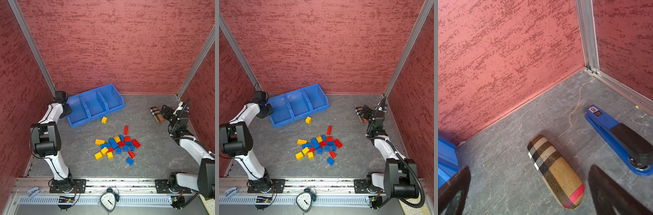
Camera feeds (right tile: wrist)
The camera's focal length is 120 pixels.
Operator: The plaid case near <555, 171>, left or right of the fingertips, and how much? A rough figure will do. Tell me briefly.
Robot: Close to 57mm to the right.
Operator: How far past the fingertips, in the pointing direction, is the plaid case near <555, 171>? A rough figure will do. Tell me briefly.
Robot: 98mm in the pointing direction.
